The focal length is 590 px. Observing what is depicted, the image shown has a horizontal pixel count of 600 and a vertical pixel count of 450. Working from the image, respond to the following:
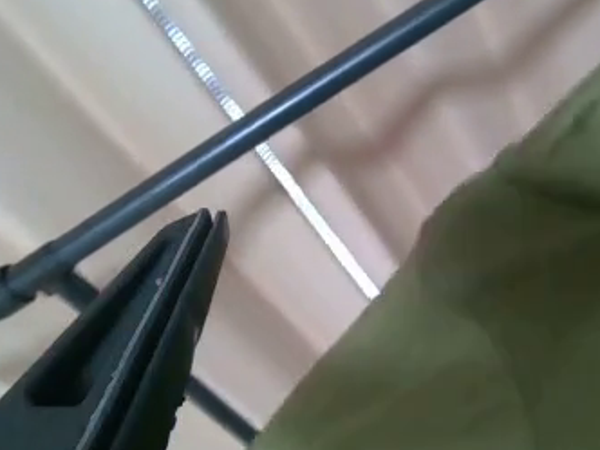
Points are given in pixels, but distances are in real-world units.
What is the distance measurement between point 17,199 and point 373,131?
0.374 m

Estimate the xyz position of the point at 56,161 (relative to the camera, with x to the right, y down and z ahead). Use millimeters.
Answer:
(-230, -60, 623)

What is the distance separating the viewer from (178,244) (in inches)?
5.95

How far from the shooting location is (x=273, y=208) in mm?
670

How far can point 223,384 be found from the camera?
821 millimetres

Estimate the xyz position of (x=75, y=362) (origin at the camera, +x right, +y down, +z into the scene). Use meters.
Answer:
(-0.041, 0.026, 0.118)

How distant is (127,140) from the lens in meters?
0.629

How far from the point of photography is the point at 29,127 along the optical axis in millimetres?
601

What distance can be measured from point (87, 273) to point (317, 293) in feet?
0.866

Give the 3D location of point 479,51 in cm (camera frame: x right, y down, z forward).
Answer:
(19.7, -19.0, 63.7)

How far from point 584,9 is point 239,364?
0.606 metres

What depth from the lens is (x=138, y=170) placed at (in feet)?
2.151

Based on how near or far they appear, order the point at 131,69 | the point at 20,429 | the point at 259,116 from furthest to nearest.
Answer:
1. the point at 131,69
2. the point at 259,116
3. the point at 20,429

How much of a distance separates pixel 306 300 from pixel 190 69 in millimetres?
333

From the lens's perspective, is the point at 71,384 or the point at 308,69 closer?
the point at 71,384

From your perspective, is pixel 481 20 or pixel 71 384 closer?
pixel 71 384

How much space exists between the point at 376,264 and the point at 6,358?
0.433m

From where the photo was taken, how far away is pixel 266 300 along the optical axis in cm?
80.8

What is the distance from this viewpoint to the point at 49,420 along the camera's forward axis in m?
0.107

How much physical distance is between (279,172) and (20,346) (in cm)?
36.4

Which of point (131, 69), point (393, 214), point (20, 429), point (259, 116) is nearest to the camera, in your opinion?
point (20, 429)

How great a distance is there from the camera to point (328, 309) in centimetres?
78.6
